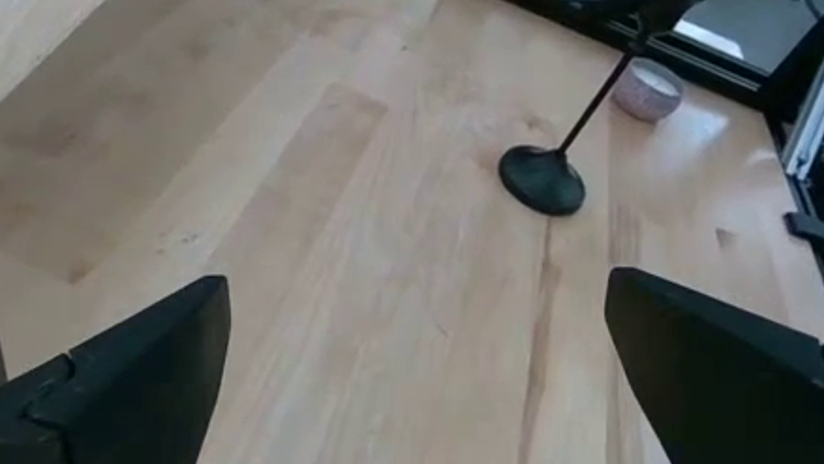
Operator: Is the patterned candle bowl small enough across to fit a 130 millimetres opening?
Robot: Yes.
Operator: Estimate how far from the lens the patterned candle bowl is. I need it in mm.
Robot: 566 millimetres.
